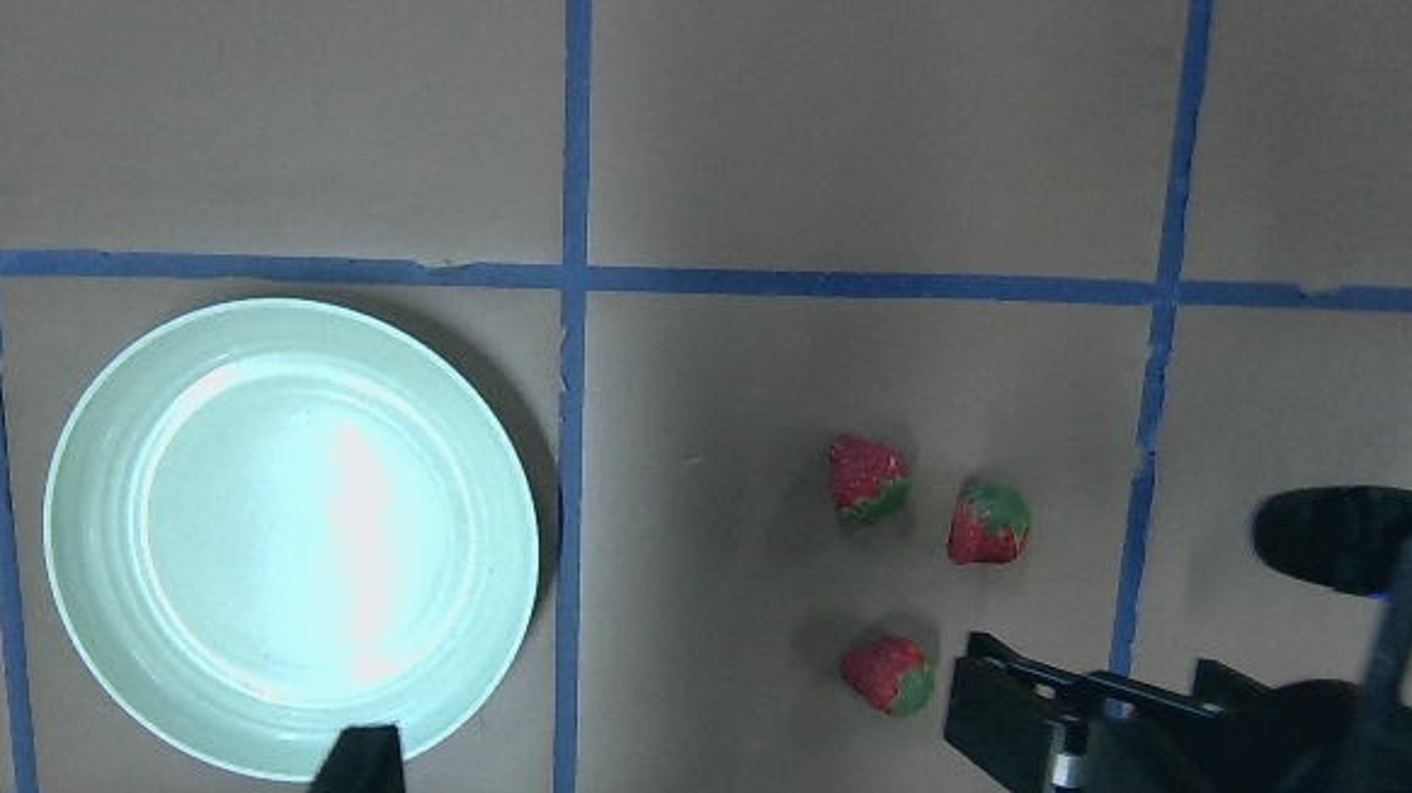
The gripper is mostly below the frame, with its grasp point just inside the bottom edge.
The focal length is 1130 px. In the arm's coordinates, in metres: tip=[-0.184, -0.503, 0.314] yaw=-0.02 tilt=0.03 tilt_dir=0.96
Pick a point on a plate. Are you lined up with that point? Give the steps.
Plate: pixel (292, 527)
Spot straight below the gripper: (691, 441)
Offset right in the picture ~ -0.166 m
Offset up in the picture ~ -0.032 m
Picture right, in the arm's axes = (cos(yaw), sin(yaw)) = (cos(-0.02), sin(-0.02)) = (1.000, -0.020)
Picture up, in the arm's axes = (-sin(yaw), cos(yaw)) = (0.020, 1.000)
Move = offset right * picture right + offset up * picture up = -0.166 * (1.000, -0.020) + (-0.032) * (0.020, 1.000) = (-0.167, -0.029) m
Target = tip + move = (-0.184, -0.503) + (-0.167, -0.029) = (-0.351, -0.532) m
Distance to move = sqrt((-0.167)**2 + (-0.029)**2) = 0.169 m
Lined up (within 0.02 m)? 0.169 >= 0.02, so no
